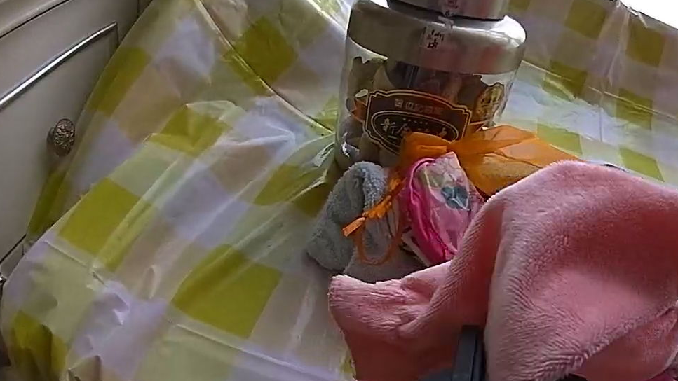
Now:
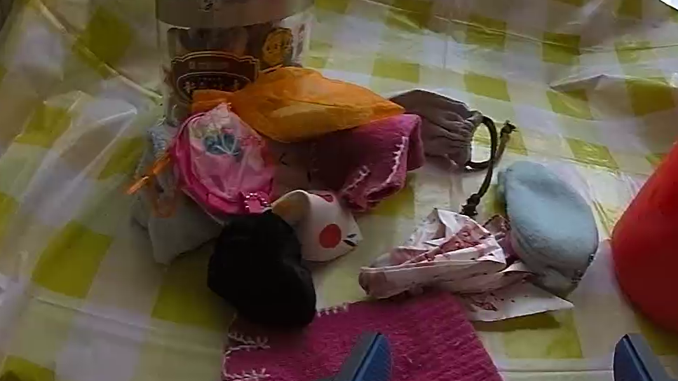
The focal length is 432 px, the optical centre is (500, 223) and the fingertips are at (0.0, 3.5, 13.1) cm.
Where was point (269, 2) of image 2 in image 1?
[483, 53]
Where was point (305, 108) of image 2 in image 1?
[524, 170]
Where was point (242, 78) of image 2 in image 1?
[451, 128]
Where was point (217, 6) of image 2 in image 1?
[440, 46]
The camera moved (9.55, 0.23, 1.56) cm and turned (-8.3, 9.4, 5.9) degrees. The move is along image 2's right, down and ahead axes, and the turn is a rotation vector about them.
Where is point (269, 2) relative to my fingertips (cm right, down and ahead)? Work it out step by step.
Match in image 1: (483, 53)
Lens distortion: too large to triangulate
Depth ≈ 23.9 cm
Right of the camera ≈ -15.9 cm
Down from the camera ≈ -15.3 cm
From the fingertips = (right, down, depth) - fingertips = (-15.9, -15.3, 23.9) - (0.0, 3.5, 13.1) = (-15.9, -18.8, 10.8) cm
Is that point where the fingertips would close? no
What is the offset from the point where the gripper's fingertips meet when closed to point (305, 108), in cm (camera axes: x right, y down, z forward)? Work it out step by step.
Match in image 1: (524, 170)
Lens distortion: too large to triangulate
Depth ≈ 25.4 cm
Right of the camera ≈ -12.7 cm
Down from the camera ≈ -7.5 cm
From the fingertips = (right, down, depth) - fingertips = (-12.7, -7.5, 25.4) - (0.0, 3.5, 13.1) = (-12.7, -11.0, 12.3) cm
Is that point where the fingertips would close? no
